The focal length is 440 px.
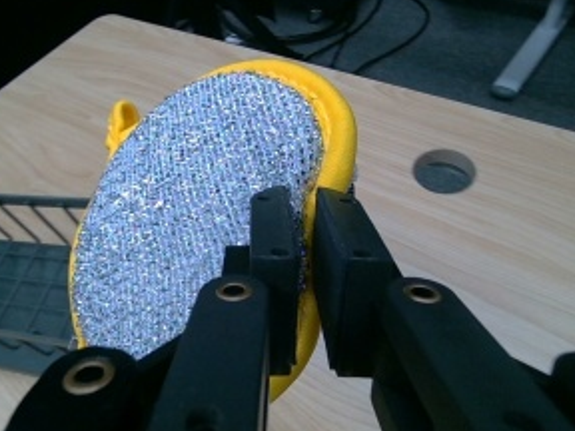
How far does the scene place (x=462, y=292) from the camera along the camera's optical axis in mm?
301

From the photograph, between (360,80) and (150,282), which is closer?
(150,282)

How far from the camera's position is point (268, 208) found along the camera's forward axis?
3.68 inches

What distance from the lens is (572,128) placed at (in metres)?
1.12

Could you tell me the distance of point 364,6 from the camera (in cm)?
159.3

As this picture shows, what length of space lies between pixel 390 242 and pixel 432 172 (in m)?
0.08

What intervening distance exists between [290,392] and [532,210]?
0.722ft

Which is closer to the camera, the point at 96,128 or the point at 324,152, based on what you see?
the point at 324,152

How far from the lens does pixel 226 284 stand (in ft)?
0.24

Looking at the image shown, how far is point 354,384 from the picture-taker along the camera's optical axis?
0.28 m

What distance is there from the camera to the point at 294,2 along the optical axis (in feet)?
5.38

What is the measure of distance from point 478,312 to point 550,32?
1.34 metres

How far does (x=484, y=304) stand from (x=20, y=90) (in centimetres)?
57.4

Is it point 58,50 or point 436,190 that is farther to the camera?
point 58,50

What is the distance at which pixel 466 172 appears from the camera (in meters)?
0.36

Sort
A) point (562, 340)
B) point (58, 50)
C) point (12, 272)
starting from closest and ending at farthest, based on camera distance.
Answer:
point (562, 340) → point (12, 272) → point (58, 50)

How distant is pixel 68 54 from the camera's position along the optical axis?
0.57 meters

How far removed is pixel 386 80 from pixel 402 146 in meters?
1.04

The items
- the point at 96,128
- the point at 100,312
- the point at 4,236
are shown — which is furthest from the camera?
the point at 96,128

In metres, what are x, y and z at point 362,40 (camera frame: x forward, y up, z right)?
(1.479, 0.595, 0.253)

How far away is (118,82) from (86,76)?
54 millimetres

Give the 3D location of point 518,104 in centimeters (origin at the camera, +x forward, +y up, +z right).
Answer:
(119.6, 30.0, 62.2)

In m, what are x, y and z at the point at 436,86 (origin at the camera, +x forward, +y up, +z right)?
(1.295, 0.380, 0.437)
